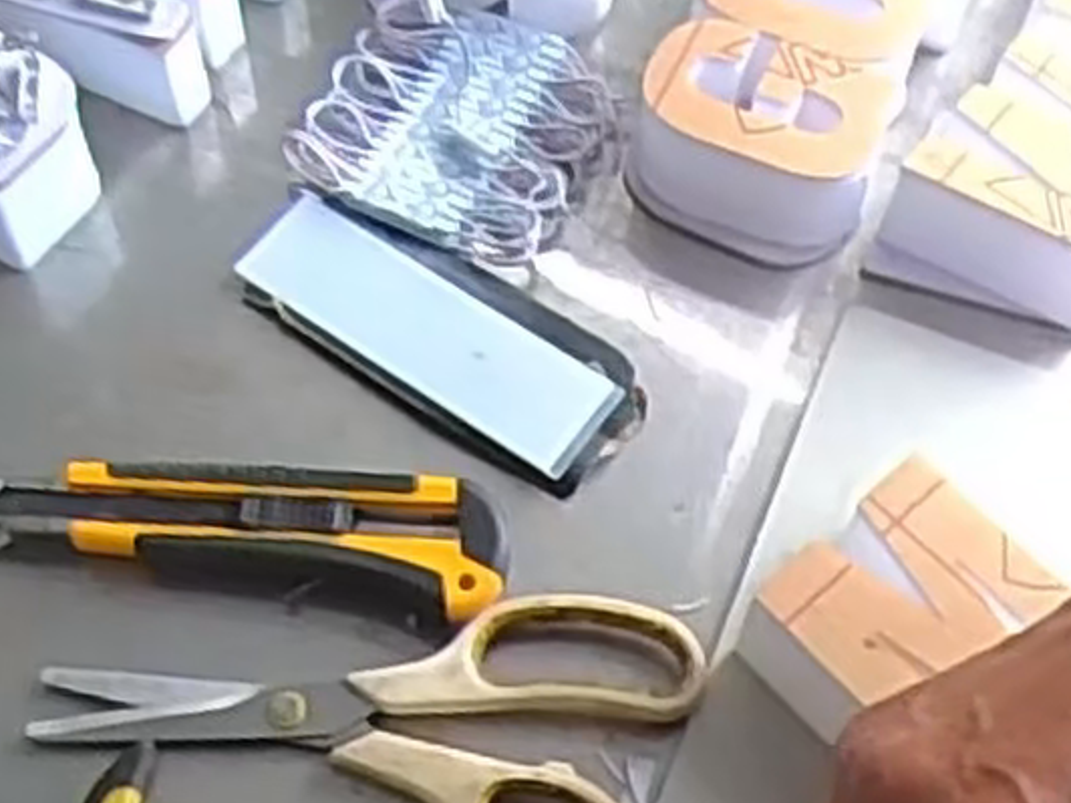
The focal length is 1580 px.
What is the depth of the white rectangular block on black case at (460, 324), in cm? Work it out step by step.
Opposite edges: (259, 235), (619, 441)
True size ≈ 14.0 cm
Size in pixels = sqrt((619 - 259)^2 + (441 - 235)^2) = 415 px
Depth = focal length * true size / size in pixels = 1580 * 14.0 / 415 = 53.3 cm
